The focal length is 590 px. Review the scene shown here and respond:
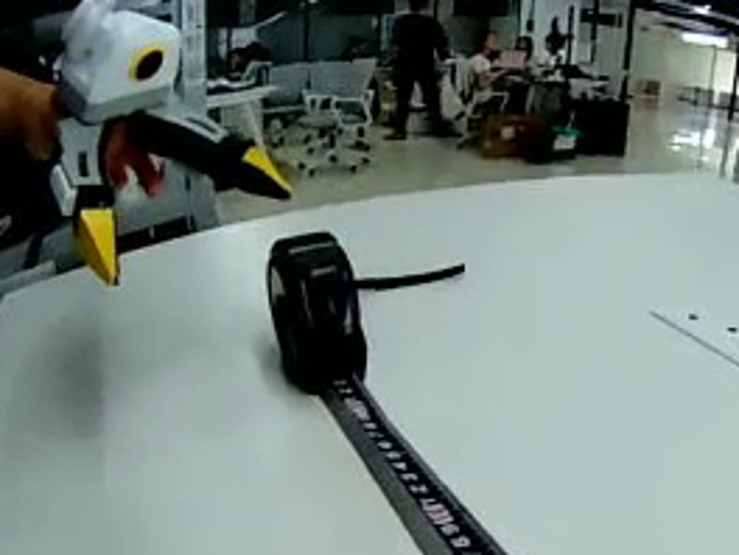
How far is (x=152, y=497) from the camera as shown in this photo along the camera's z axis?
0.29 meters

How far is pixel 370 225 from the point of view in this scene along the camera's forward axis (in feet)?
2.25

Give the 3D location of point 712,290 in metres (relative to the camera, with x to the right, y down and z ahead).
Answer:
(0.315, 0.000, 0.488)

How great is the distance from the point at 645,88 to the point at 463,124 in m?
1.87

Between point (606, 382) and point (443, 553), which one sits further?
point (606, 382)

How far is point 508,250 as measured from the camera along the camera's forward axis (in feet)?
1.92

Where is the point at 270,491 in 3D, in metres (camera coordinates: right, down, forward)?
(-0.054, 0.105, 0.286)

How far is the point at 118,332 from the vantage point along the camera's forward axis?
1.595 ft

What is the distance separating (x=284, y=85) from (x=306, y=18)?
1.39 m

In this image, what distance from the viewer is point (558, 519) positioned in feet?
0.81

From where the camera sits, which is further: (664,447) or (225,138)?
(225,138)

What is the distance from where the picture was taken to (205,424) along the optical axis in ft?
1.14

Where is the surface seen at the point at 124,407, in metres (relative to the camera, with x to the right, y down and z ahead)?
(-0.170, 0.077, 0.374)

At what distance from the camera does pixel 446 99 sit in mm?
5382

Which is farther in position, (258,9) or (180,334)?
(258,9)

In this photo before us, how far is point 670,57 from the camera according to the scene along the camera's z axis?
17.380 feet

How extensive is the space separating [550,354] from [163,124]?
323mm

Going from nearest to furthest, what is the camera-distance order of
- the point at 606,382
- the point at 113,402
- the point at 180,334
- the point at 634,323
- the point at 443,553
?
1. the point at 443,553
2. the point at 606,382
3. the point at 113,402
4. the point at 634,323
5. the point at 180,334

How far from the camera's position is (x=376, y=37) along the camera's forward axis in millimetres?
6092

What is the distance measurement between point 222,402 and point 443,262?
27.2 centimetres

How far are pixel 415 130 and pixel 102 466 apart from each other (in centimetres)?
560.7

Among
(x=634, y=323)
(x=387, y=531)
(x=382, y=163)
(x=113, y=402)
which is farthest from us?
(x=382, y=163)

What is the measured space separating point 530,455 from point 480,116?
203.32 inches
